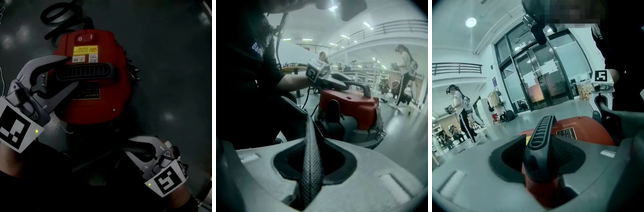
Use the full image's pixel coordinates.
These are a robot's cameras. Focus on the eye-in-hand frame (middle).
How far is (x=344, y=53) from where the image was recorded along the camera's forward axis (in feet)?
12.535

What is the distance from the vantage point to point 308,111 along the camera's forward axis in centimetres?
92.4

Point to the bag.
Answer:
[310,161]

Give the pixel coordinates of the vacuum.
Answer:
(349,106)

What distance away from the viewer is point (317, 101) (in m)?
1.306

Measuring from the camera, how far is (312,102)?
124.1 centimetres

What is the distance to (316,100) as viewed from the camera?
4.483 feet
